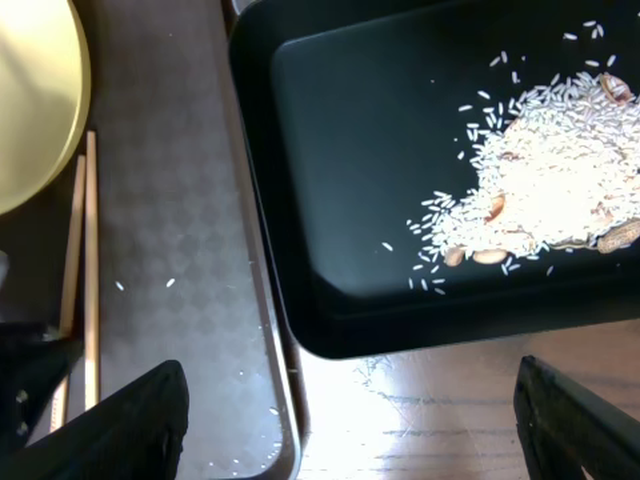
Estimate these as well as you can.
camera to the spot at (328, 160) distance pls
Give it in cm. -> The camera is 25.3 cm from the spot at (328, 160).
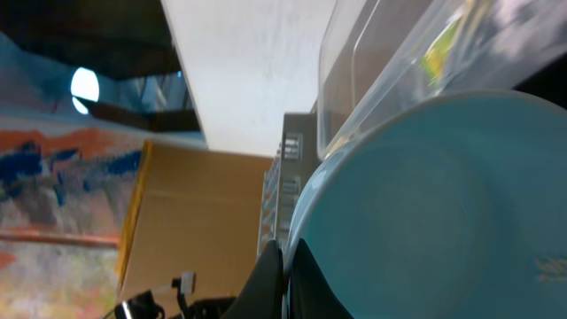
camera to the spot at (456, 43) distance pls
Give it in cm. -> The camera is 20.1 cm from the spot at (456, 43).
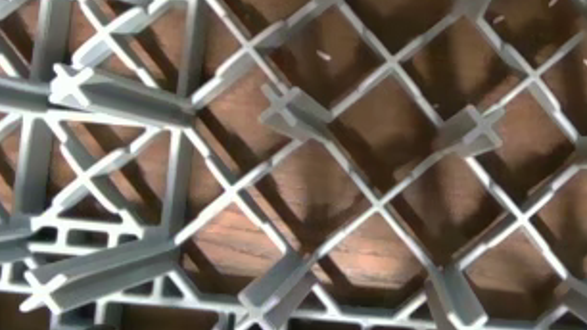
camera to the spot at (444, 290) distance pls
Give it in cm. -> The camera is 19.4 cm from the spot at (444, 290).
